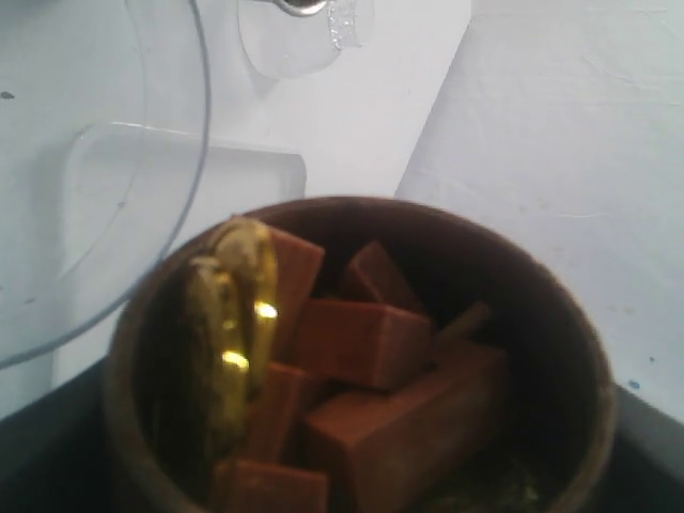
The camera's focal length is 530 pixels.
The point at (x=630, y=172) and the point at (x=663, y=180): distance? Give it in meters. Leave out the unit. 0.043
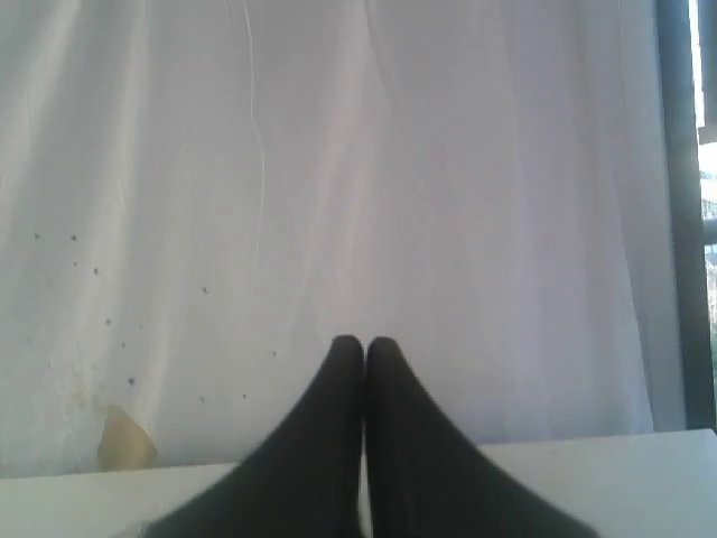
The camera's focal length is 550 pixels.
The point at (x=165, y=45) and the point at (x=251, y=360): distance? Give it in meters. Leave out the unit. 0.484
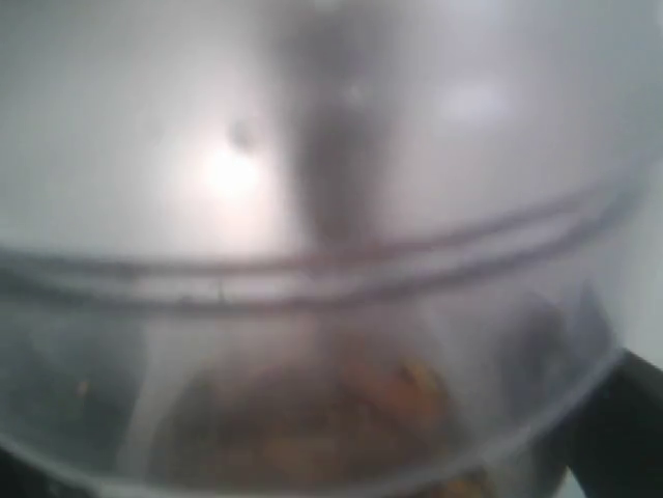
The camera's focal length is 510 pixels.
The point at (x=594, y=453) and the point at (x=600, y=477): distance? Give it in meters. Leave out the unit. 0.004
